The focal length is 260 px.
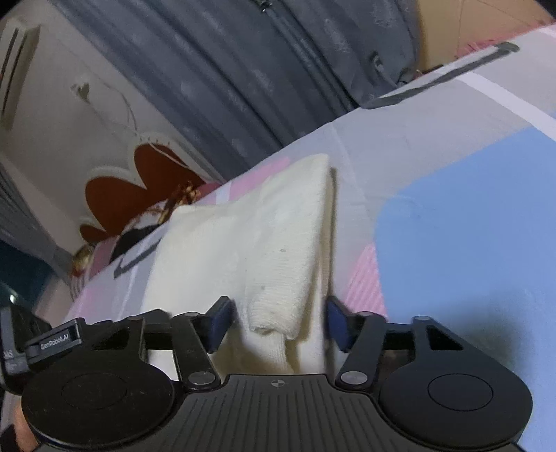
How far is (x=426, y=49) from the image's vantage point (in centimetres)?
71.5

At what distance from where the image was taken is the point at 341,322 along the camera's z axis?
0.098m

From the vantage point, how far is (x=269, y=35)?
0.806 m

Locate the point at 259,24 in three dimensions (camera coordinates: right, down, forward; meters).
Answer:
(-0.077, -0.879, 0.769)

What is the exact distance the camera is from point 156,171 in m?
1.288

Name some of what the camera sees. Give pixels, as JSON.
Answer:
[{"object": "cream garment", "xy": [264, 236]}]

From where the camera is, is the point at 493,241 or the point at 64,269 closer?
the point at 493,241

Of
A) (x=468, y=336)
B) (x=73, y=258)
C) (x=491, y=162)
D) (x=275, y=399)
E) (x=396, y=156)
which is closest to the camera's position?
(x=275, y=399)

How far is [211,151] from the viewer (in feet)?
3.850

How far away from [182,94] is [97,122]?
0.669 metres

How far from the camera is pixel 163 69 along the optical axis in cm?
84.5

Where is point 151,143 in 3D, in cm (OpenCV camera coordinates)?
(-67.2, -51.9, 117.8)

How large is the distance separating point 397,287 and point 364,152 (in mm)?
128

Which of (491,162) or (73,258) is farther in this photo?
(73,258)

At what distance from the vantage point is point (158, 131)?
1.168m

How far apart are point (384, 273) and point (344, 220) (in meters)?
0.048

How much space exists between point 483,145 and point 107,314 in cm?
52.9

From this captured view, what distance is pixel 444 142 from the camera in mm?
150
